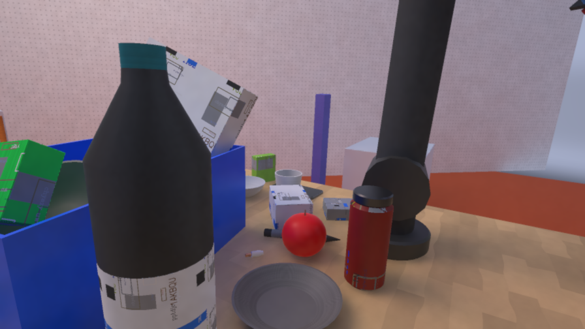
**Does the jar at pixel (368, 237) appear deeper in the image than point (190, 275)?
Options: No | Yes**
Yes

**Tell me if the bottle at pixel (151, 203) is nearer to the camera than 0.3 m.
Options: Yes | No**
Yes

**What is the distance between the camera and the box at pixel (264, 166)?
Options: 1.619 m | 0.914 m**
0.914 m

**Does point (339, 203) appear deeper in the image than point (491, 266)?
Options: Yes | No**
Yes

**In terms of distance from the camera, does point (266, 155) exceed point (365, 234)?
Options: No | Yes**
Yes

